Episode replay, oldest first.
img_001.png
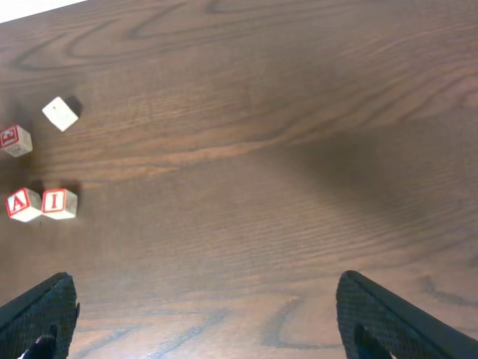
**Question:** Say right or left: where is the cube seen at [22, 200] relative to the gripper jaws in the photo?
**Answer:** left

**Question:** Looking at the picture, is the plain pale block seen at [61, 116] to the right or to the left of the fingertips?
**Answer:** left

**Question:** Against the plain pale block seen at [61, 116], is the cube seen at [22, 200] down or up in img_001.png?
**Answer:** down

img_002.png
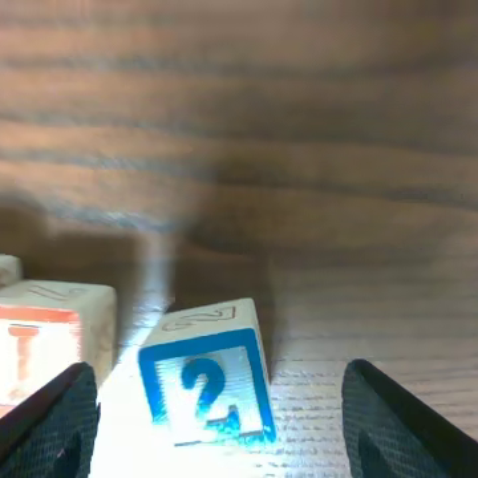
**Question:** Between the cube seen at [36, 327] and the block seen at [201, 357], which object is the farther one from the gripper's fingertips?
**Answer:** the cube

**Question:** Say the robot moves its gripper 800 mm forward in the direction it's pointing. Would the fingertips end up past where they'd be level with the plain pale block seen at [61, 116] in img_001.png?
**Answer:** yes

